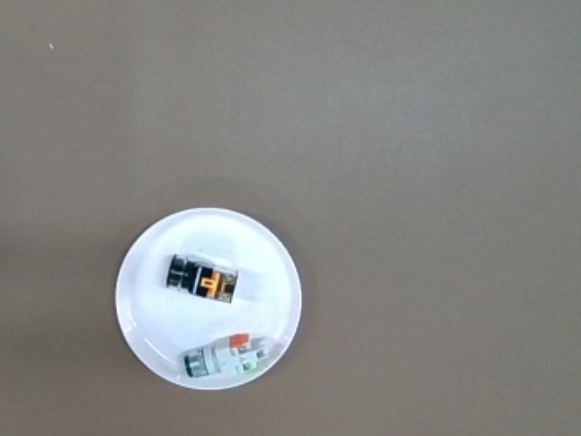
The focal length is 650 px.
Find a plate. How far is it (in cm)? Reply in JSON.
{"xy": [163, 320], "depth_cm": 65.7}
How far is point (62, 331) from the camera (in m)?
0.671
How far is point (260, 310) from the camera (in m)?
0.653
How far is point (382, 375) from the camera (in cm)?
66.1
